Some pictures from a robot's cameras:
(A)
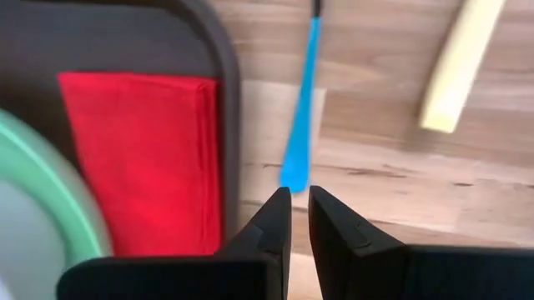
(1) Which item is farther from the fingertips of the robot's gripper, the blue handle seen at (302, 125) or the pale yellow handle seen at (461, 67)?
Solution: pale yellow handle
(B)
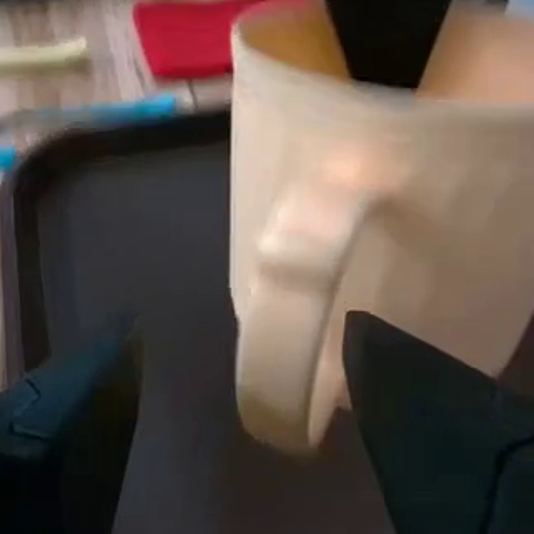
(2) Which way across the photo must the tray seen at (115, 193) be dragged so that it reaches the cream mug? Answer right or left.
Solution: right
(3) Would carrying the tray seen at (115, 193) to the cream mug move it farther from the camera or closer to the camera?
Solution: closer
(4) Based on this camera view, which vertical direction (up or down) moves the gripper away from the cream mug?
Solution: down
